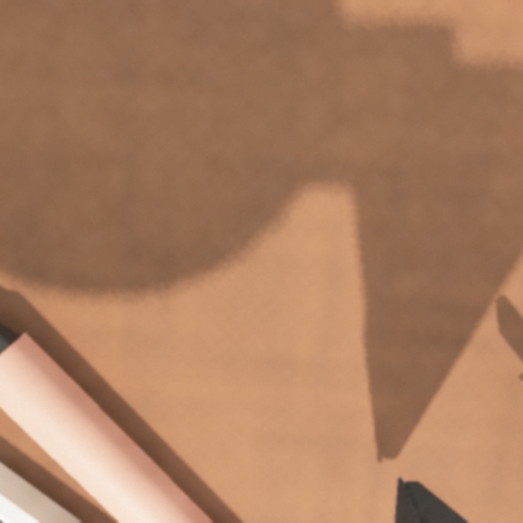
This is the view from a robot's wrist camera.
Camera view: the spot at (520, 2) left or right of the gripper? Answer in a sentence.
The lateral correction needed for the spot at (520, 2) is to the right.
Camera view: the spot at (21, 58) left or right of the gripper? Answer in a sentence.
The lateral correction needed for the spot at (21, 58) is to the left.
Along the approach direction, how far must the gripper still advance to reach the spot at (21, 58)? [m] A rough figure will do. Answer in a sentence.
Only counting the approach direction, the spot at (21, 58) is forward of the fingertip plane by 0.01 meters.
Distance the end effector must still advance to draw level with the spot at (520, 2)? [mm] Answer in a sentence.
To be level with the spot at (520, 2), the gripper must still advance 7 millimeters.
